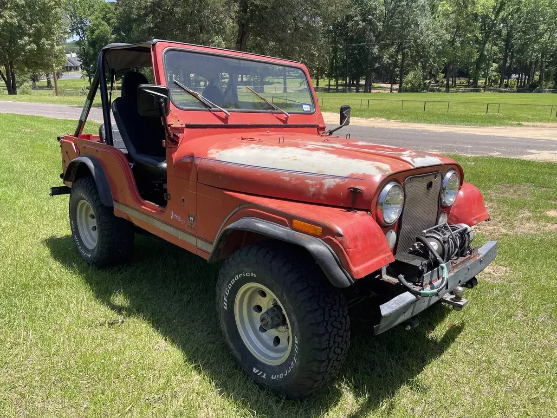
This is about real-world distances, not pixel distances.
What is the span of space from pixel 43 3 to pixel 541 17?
60851mm

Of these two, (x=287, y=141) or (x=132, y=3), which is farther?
(x=132, y=3)

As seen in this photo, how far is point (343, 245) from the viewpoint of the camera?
2.10 meters

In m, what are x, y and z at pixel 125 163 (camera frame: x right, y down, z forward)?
(-1.34, -0.40, 3.63)

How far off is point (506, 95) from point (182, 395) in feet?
194

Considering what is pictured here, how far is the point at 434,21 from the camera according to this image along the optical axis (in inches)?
2297

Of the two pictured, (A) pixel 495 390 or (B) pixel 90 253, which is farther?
(B) pixel 90 253

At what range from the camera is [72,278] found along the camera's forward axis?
12.7 ft

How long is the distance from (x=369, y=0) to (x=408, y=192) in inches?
2288

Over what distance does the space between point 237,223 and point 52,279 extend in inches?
93.5

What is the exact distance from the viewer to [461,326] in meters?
3.34

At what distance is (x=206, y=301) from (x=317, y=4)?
22.3 meters

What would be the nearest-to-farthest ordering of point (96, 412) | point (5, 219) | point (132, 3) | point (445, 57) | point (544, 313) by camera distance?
point (96, 412) → point (544, 313) → point (5, 219) → point (132, 3) → point (445, 57)

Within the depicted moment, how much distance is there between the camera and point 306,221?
224 cm

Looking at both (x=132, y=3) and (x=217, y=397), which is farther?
(x=132, y=3)

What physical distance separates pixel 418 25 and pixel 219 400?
60781 millimetres

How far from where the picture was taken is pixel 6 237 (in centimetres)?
480

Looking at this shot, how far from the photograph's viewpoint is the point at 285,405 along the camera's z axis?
2.46 metres

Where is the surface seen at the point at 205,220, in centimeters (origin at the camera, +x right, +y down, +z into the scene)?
(-51, 8, 289)

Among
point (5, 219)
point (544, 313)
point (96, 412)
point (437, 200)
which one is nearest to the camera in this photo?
point (96, 412)

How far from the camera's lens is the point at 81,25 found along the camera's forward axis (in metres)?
70.4

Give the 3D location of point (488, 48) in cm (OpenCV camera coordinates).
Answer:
(3213, -2455, 6353)

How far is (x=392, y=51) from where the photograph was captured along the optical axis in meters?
58.2
